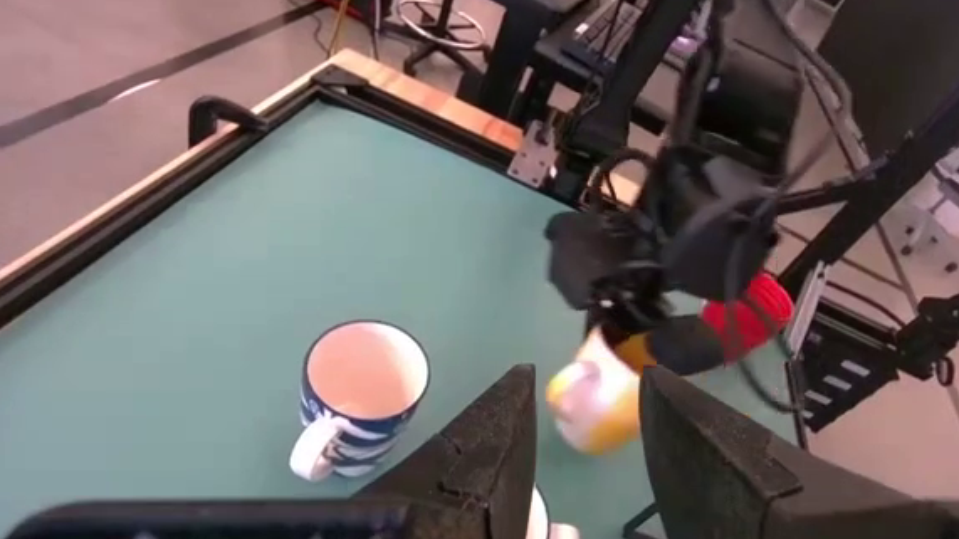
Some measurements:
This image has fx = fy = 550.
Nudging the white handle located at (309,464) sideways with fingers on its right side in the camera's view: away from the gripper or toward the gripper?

away from the gripper

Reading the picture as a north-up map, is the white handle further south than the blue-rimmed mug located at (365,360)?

yes

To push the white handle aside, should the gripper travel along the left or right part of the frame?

left

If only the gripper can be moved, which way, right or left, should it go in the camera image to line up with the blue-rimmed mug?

left

